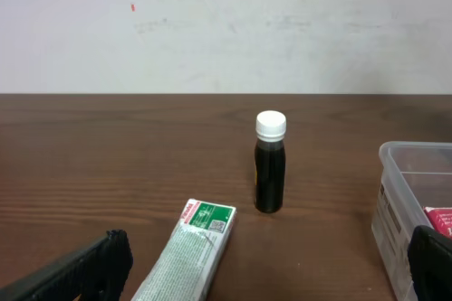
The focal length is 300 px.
* **distance from fingertips to the container at (440, 174):** 268mm
